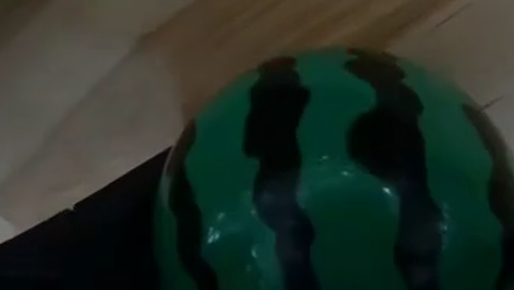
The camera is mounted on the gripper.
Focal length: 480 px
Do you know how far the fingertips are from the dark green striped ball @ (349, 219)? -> About 1.9 in.
